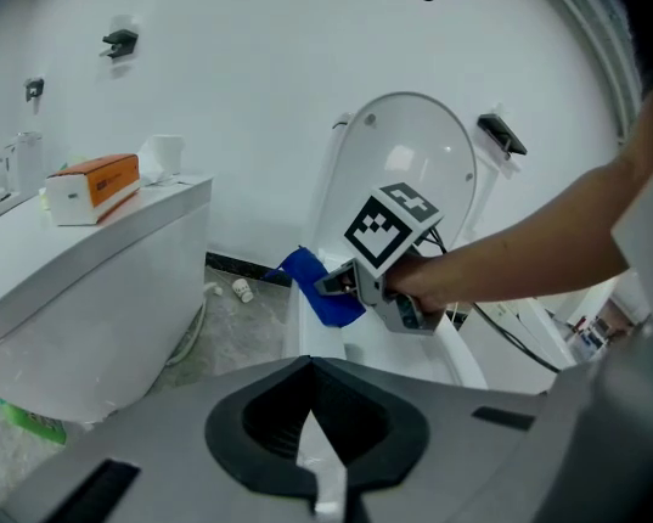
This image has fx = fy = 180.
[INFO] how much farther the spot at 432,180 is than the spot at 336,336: 4.5 in
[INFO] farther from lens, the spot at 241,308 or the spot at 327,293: the spot at 241,308
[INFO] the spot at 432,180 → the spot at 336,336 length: 14.8 in
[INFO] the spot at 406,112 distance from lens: 11.5 in
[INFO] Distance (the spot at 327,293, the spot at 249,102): 29.1 in
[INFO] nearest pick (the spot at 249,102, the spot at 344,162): the spot at 344,162
